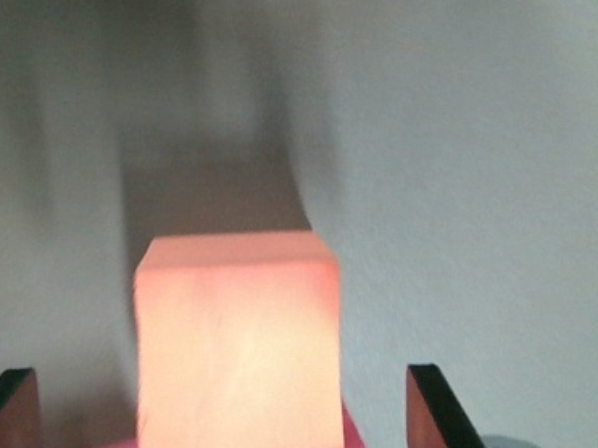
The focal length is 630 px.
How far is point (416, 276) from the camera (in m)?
0.248
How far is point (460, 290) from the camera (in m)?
0.249
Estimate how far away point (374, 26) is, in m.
0.246
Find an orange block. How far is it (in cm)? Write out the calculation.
Location: (237, 311)
Endpoints: (139, 353), (337, 348)
Apparent span = √((337 - 139)² + (353 - 348)²) = 198 px
True span ≈ 5.7 cm
Distance = focal length × true span / apparent span = 630 × 5.7 / 198 = 18.1 cm
